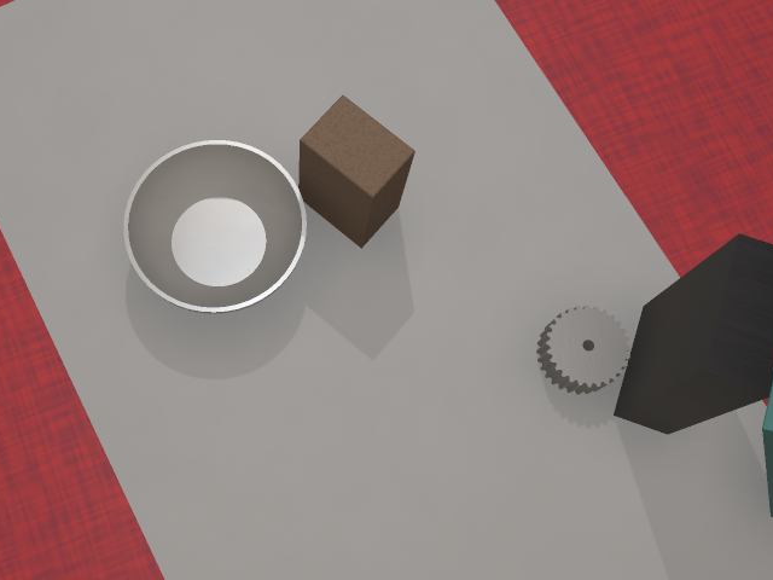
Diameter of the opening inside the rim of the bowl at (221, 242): 10.5 centimeters
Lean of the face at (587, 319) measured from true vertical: 90°
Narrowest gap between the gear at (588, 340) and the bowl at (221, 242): 15.5 centimeters
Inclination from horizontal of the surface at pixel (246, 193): 37°
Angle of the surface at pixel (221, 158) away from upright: 29°
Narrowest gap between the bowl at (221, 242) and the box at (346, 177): 0.5 centimeters
